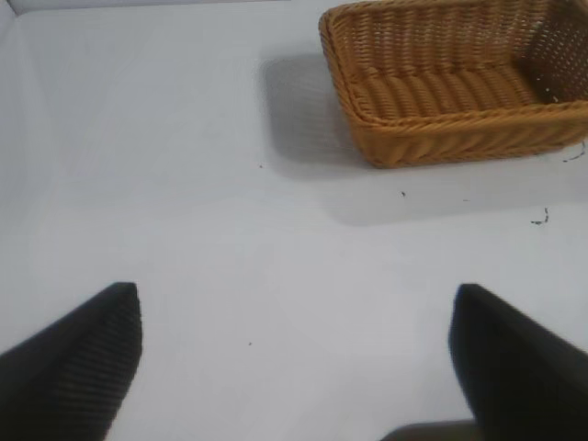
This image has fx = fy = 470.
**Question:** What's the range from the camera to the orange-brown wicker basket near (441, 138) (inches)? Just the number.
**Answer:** 15.1

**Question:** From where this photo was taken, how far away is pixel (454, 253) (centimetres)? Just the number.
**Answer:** 38.3

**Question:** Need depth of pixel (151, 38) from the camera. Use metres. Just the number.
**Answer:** 0.564

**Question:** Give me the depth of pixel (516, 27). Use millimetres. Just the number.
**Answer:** 495

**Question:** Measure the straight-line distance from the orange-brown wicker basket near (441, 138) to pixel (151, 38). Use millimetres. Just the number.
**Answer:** 371

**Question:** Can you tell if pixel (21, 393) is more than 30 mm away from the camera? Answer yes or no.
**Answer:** Yes

